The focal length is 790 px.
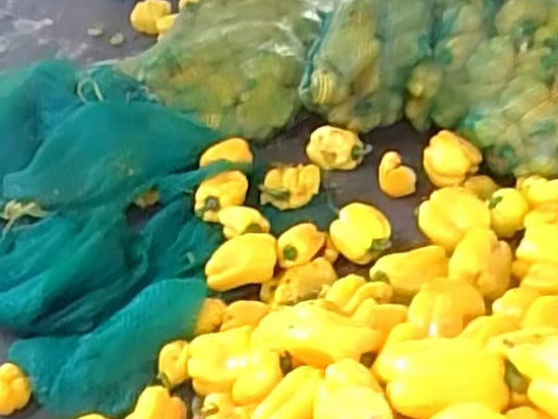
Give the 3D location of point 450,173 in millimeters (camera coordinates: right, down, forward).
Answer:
(306, -64, 1392)

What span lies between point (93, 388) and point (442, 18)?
868 mm

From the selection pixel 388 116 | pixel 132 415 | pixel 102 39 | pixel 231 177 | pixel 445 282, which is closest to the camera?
pixel 132 415

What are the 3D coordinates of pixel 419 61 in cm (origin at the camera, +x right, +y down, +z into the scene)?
(26.3, -27.7, 146.6)

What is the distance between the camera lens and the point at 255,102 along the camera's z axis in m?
1.667

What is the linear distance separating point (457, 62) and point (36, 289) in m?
0.813

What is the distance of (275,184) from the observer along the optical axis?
140.8 centimetres

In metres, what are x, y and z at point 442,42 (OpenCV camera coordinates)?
(0.294, -0.301, 1.406)

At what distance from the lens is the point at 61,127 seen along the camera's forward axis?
157.0 centimetres

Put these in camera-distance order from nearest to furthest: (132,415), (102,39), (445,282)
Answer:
(132,415)
(445,282)
(102,39)

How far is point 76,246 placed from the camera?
4.316ft

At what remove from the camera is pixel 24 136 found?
65.17 inches

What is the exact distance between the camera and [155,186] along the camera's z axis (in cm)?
144.7

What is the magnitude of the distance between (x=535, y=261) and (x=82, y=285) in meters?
0.680

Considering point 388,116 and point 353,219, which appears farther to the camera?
point 388,116

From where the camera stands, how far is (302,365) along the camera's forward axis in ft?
2.982

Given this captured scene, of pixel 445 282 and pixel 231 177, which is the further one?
pixel 231 177

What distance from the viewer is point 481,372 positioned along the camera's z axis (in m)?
0.795

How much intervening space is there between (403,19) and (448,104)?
221 millimetres

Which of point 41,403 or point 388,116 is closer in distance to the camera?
point 41,403

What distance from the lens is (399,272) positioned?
3.805 ft

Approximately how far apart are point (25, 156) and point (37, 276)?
50.5cm

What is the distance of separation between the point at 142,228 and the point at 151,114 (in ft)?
0.895
